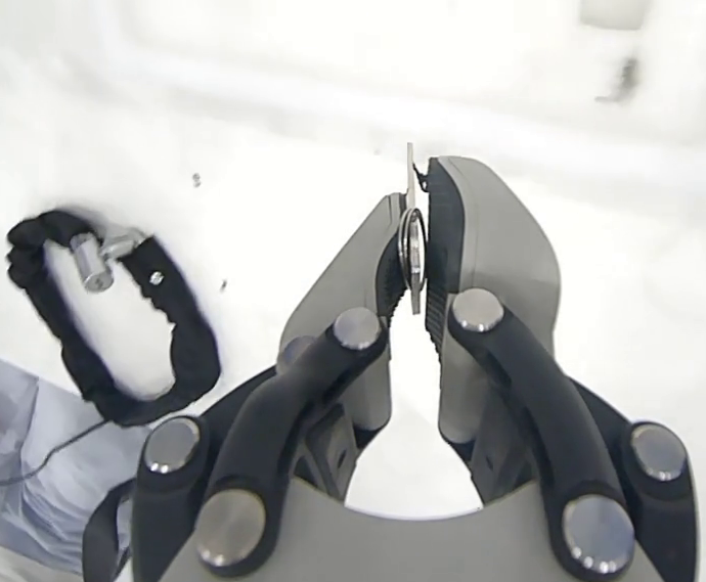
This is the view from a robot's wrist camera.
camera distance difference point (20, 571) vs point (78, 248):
0.47 m
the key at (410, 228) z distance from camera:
0.11 m
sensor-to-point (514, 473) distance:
0.08 m
